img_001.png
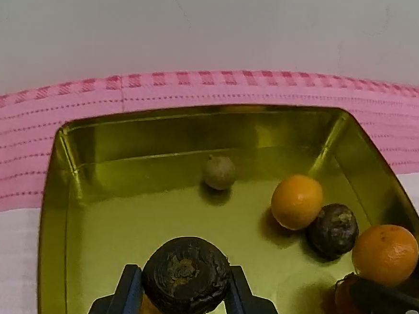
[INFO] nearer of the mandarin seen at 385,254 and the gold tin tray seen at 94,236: mandarin
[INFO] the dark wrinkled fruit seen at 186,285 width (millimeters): 33
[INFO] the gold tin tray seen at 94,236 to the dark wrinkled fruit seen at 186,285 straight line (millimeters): 106
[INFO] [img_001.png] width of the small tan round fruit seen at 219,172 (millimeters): 23
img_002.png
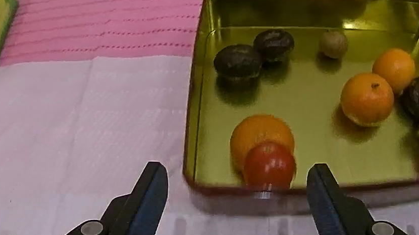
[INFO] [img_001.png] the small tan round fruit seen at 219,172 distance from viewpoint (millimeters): 203
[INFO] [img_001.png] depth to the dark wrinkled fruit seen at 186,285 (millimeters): 105
